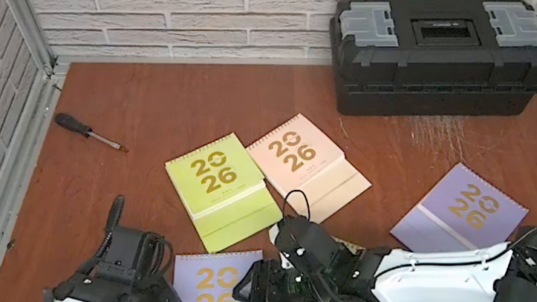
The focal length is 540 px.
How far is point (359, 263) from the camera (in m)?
0.693
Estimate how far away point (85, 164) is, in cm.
106.5
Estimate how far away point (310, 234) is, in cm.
69.0
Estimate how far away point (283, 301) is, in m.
0.776
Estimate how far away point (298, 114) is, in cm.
113.3
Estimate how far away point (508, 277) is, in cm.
50.8
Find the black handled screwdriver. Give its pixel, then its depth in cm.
(67, 122), 110.9 cm
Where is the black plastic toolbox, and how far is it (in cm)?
(392, 55), 101.4 cm
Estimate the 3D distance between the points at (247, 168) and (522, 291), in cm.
62.0
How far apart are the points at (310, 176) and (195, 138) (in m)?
0.253
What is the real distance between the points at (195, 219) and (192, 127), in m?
0.215
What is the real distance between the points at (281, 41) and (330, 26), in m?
0.134
